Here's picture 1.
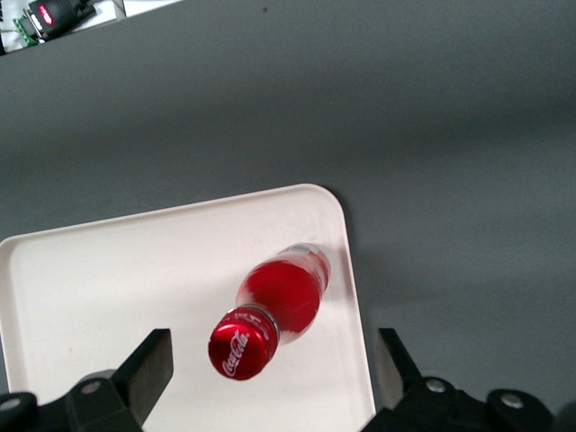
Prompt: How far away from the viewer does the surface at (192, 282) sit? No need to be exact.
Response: The distance between the camera and the surface at (192, 282) comes out to 34 centimetres.

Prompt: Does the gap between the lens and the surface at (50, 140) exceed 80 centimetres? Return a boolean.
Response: false

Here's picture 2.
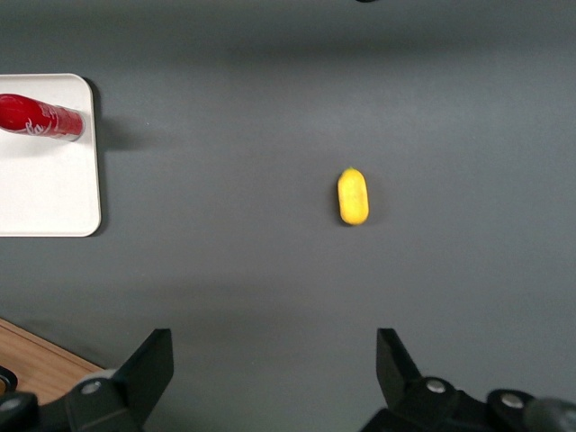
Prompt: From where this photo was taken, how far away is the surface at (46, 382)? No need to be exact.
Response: Looking through the camera, the surface at (46, 382) is about 54 centimetres away.

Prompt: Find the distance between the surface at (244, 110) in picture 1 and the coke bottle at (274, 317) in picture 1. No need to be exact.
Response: The estimated distance from the coke bottle at (274, 317) in picture 1 to the surface at (244, 110) in picture 1 is 22 centimetres.

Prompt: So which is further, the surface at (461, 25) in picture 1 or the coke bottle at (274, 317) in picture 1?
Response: Looking at the surface at (461, 25) in picture 1 and the coke bottle at (274, 317) in picture 1, the one further back is the surface at (461, 25) in picture 1.

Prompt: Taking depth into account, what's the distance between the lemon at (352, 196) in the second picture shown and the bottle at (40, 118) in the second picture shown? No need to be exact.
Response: As the crow flies, the lemon at (352, 196) in the second picture shown to the bottle at (40, 118) in the second picture shown is 45 centimetres.

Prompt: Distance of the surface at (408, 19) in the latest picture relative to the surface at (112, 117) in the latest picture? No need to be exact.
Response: Measured point to point, the surface at (112, 117) in the latest picture and the surface at (408, 19) in the latest picture are 50 centimetres apart.

